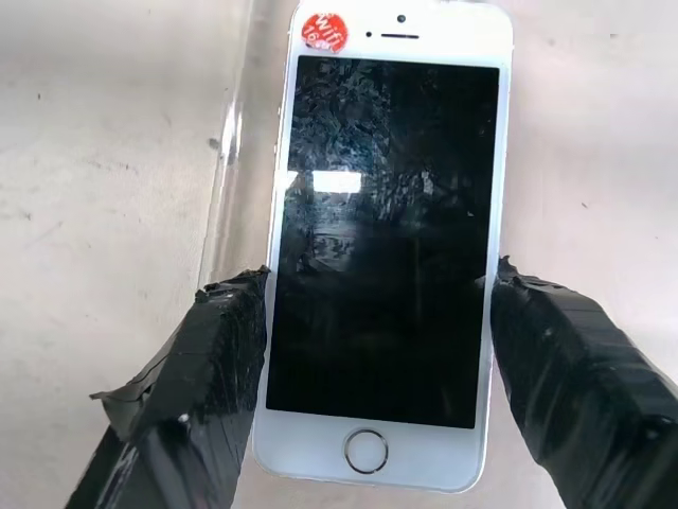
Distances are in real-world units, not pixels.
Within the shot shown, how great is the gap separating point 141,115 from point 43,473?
0.327 feet

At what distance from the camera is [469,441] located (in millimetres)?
92

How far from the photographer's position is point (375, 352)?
0.309 feet

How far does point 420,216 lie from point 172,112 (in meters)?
0.07

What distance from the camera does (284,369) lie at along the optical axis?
3.76 inches

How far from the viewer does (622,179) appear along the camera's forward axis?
0.11 meters

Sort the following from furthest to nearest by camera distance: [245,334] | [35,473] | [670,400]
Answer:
1. [35,473]
2. [245,334]
3. [670,400]

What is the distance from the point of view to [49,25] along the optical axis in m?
0.12

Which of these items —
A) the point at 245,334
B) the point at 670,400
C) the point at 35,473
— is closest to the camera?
the point at 670,400

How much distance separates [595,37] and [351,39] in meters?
0.07

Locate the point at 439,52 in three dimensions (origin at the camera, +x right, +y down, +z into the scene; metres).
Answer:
(0.025, -0.048, 0.098)

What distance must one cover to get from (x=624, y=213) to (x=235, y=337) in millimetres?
106

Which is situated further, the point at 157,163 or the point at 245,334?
the point at 157,163

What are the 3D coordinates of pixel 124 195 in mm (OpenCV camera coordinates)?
(-58, -16, 114)

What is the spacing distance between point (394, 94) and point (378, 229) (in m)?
0.03

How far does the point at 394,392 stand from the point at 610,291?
0.219ft

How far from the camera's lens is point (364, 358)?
9.4 centimetres

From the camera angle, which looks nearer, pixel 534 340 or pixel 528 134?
pixel 534 340

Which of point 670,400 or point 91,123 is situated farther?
point 91,123

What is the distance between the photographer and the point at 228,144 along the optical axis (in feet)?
0.38

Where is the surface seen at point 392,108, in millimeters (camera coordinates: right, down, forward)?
(14, -34, 98)

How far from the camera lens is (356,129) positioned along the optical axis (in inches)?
3.86

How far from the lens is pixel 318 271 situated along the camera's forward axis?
3.79 inches
